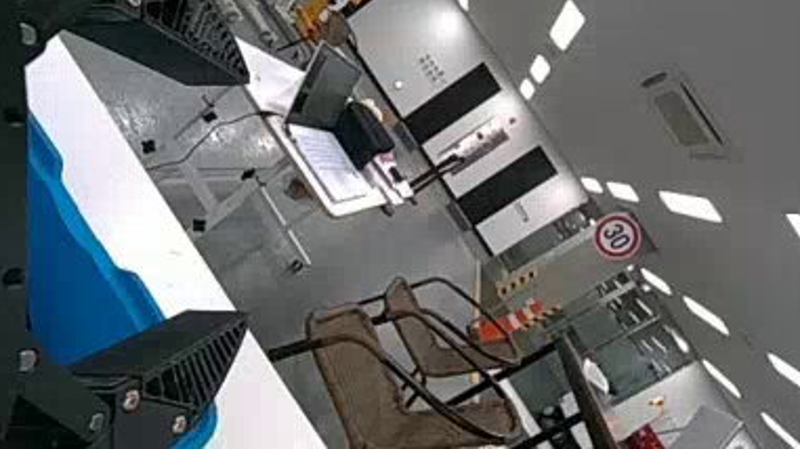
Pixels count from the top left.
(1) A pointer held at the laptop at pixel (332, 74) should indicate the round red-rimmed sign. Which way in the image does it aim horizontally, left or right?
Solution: right
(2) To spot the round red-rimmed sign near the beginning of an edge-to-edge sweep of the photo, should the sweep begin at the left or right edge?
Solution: right
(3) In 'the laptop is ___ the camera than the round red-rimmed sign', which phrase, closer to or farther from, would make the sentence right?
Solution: closer to
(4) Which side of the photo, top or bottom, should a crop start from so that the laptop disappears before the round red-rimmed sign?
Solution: top
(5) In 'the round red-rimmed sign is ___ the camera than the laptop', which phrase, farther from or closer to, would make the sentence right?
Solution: farther from
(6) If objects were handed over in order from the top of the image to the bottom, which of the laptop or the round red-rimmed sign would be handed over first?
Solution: the laptop
